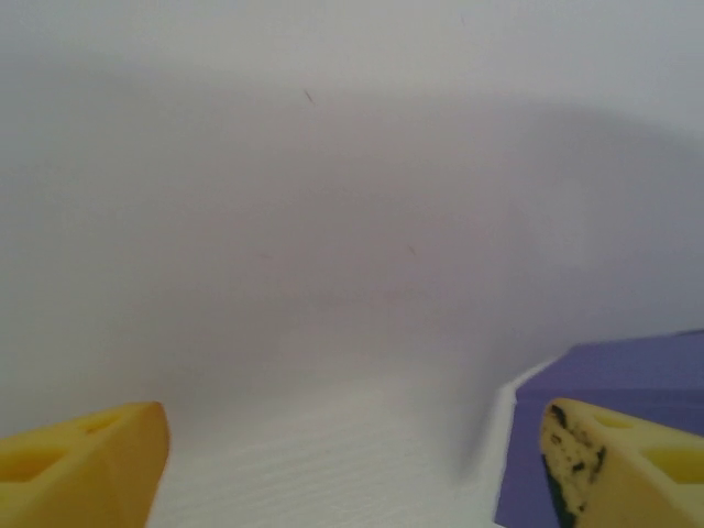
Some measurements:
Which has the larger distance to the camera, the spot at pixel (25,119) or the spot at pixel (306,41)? the spot at pixel (306,41)
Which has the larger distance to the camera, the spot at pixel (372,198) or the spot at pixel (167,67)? the spot at pixel (372,198)
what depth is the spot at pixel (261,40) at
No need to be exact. about 135 mm
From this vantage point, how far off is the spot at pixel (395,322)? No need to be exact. about 140 mm
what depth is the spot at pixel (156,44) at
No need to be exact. about 121 mm
